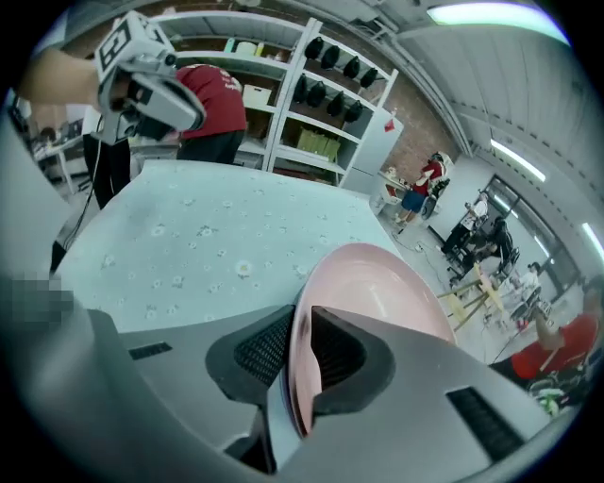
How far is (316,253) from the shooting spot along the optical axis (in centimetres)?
23.9

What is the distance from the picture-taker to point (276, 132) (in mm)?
1266

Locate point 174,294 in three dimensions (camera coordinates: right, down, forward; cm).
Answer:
(-14.4, 6.6, 12.3)

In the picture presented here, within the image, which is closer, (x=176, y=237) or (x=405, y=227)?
(x=176, y=237)

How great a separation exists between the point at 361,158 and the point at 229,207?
197.6cm

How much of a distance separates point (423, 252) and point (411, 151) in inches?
84.06

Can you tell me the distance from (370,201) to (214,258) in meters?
2.744

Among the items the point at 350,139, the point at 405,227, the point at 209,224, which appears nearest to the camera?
the point at 209,224

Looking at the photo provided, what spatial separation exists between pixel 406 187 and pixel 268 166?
8.078 ft

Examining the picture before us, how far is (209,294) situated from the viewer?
14.0cm

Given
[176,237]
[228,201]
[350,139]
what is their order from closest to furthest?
[176,237], [228,201], [350,139]

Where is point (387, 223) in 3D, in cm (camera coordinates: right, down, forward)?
(164.3, -25.3, 254.5)

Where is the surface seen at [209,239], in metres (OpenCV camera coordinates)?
(-0.134, 0.004, 0.188)

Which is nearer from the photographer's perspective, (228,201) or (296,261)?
(296,261)

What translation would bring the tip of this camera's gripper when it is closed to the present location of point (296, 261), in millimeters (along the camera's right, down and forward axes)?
(-2, -14, 108)

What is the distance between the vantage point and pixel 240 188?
0.953 ft

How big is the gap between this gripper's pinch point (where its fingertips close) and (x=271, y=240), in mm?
136

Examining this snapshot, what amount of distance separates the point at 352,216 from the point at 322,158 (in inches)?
67.80

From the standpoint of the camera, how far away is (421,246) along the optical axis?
241.2cm

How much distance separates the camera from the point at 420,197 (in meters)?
2.074

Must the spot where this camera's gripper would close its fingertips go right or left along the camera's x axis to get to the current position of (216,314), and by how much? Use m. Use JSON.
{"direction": "left", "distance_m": 0.085}

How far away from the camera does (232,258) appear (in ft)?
0.596

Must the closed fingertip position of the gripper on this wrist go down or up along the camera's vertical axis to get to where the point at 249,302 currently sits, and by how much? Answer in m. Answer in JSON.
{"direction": "down", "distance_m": 0.023}

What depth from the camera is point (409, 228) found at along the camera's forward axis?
9.254 ft

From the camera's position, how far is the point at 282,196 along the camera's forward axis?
0.319 metres

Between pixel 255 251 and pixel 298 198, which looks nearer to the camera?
pixel 255 251

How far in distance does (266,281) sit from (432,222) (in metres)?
5.398
